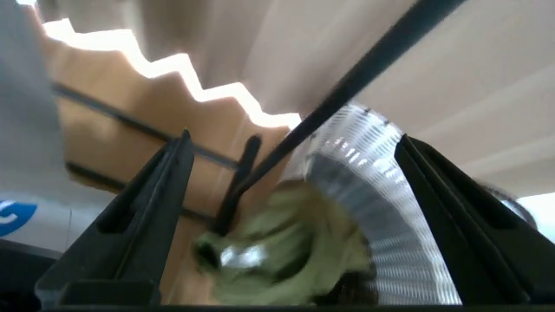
How far back from the lens is the point at (443, 181)? Reply in plain English. 10.9 cm or so.
What's the camera's distance to the point at (443, 214)? Reply in plain English. It's 10.9 cm away.
the camera and the point at (427, 191) less than 20 cm apart? yes
